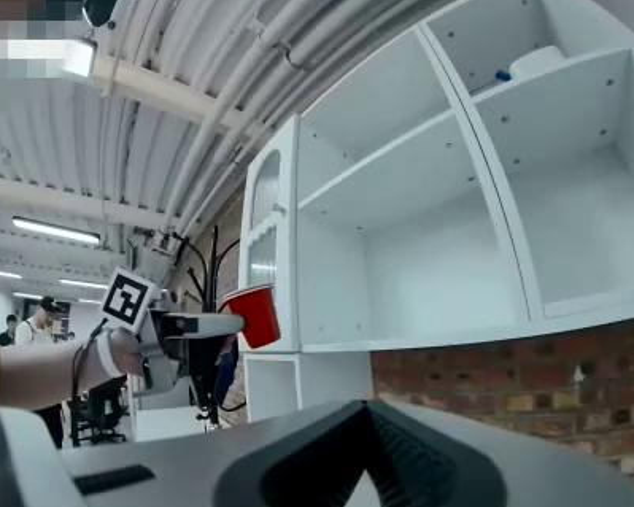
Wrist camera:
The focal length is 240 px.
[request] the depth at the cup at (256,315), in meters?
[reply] Close to 0.323 m.
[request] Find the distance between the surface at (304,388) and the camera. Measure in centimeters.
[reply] Approximately 43.9 cm.
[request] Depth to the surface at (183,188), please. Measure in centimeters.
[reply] Looks like 203.1 cm.
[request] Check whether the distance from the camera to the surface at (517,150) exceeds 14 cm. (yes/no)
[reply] yes
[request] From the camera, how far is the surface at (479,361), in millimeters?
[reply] Its depth is about 443 mm.
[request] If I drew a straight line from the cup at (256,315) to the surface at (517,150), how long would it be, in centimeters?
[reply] approx 52.7 cm
